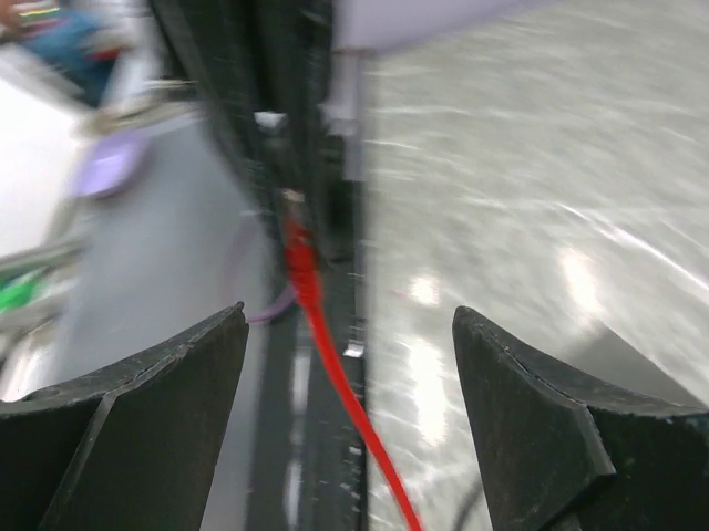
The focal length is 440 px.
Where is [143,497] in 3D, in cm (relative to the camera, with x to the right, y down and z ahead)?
(-4.2, 4.5, 8.3)

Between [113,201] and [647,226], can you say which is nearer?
[647,226]

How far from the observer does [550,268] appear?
0.43 metres

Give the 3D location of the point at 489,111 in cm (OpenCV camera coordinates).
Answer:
(16.1, -19.4, 55.4)

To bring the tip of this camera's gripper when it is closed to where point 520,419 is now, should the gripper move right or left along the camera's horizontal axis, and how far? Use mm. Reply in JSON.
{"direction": "right", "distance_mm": 36}

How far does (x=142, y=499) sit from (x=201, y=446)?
2.7cm

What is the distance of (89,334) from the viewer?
632 mm

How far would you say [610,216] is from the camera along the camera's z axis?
43.1 cm

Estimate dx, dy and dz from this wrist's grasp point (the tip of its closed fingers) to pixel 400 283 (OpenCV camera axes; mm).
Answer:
(47, 4, 335)

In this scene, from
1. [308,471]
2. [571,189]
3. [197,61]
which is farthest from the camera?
[571,189]

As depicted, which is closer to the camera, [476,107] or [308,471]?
[308,471]

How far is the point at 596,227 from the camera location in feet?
1.41

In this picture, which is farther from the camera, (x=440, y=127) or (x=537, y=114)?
(x=440, y=127)

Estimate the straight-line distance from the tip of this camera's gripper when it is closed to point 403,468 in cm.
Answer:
29.9

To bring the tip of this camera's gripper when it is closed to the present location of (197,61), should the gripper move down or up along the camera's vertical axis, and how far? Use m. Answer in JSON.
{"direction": "up", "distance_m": 0.082}

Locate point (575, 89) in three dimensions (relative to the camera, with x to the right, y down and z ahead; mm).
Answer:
(256, -210, 520)

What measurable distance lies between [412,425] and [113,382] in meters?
0.36

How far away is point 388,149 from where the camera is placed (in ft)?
1.93

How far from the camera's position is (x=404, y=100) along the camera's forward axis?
0.62 meters

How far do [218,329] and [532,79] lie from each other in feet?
1.84

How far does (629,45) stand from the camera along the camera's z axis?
1.706 feet

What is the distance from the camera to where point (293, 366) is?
481 millimetres

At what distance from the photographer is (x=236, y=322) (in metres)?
0.14

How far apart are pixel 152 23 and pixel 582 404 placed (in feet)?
0.56

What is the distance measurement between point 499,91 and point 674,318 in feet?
1.13

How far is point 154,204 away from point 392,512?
1.965ft

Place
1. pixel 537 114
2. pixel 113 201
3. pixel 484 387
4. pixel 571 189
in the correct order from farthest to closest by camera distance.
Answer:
pixel 113 201 > pixel 537 114 > pixel 571 189 > pixel 484 387
